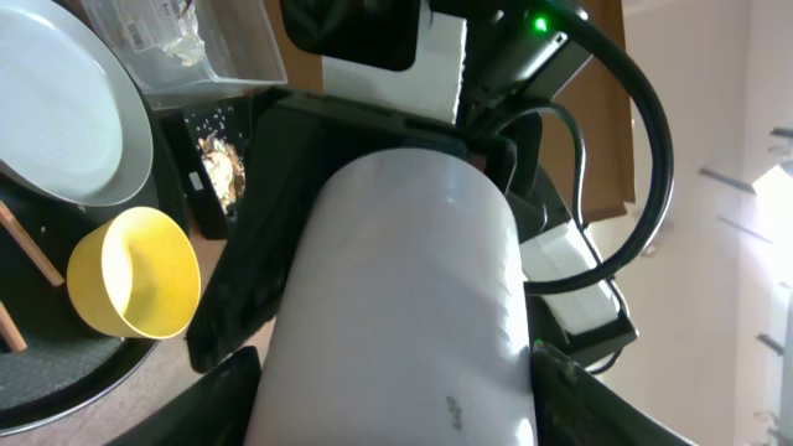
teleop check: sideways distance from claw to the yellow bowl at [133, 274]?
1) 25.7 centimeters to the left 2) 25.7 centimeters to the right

1) 25.7 centimeters to the left

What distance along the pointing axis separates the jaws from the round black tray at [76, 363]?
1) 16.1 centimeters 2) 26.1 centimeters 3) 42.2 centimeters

1) 16.1 centimeters

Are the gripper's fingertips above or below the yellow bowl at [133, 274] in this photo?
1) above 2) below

2) below

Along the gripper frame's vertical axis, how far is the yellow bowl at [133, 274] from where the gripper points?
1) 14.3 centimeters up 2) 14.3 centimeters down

2) 14.3 centimeters down

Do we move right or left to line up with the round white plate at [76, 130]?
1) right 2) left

2) left

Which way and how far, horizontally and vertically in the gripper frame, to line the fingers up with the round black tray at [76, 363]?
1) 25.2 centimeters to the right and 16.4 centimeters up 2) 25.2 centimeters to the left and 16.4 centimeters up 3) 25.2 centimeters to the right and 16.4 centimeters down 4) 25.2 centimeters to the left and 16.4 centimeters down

4) 25.2 centimeters to the left and 16.4 centimeters down

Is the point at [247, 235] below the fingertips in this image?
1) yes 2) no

2) no

